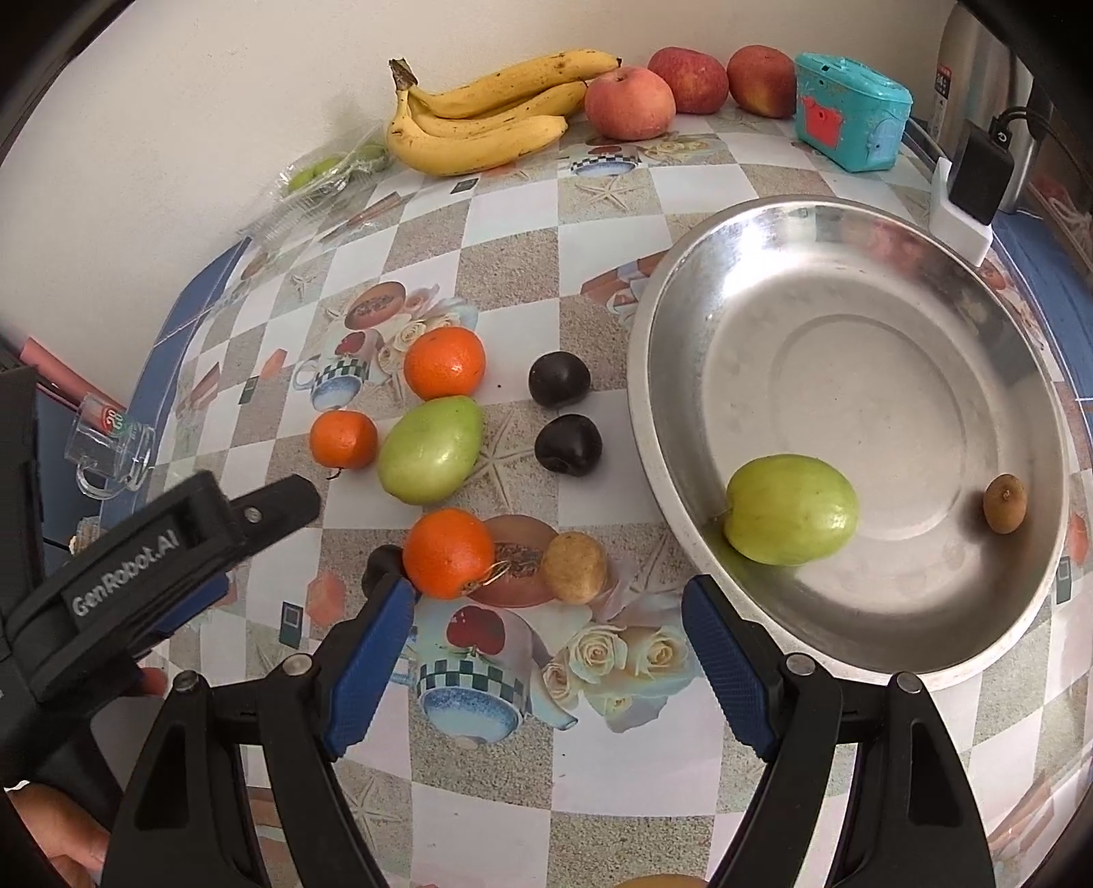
For the brown kiwi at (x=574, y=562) to end up at the steel bowl at (x=798, y=325), does it shift right or left?
=> Right.
Is the brown kiwi narrow enough to fit in the gripper, which opens to 4 cm? (yes/no)
=> Yes.
